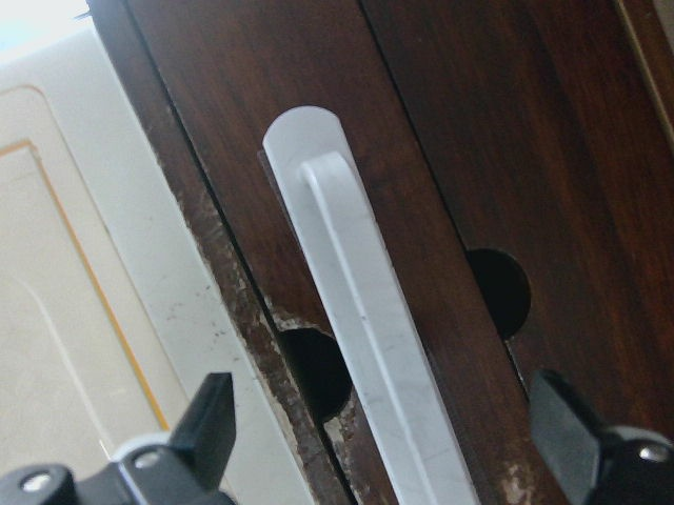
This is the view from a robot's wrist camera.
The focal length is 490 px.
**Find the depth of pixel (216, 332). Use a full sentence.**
Pixel (216, 332) appears at a camera distance of 18.8 centimetres.

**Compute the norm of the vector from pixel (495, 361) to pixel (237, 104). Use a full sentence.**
The estimated distance from pixel (237, 104) to pixel (495, 361) is 14.1 centimetres.

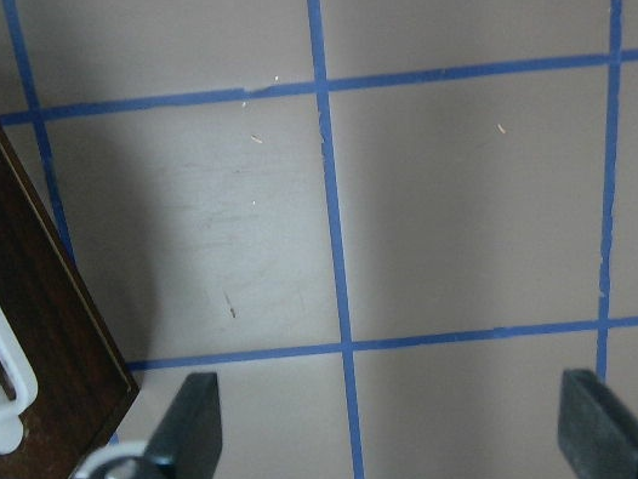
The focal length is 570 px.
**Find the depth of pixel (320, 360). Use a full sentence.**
Pixel (320, 360) appears at a camera distance of 53.3 centimetres.

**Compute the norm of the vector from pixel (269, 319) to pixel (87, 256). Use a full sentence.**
The estimated distance from pixel (87, 256) to pixel (269, 319) is 17.0 centimetres.

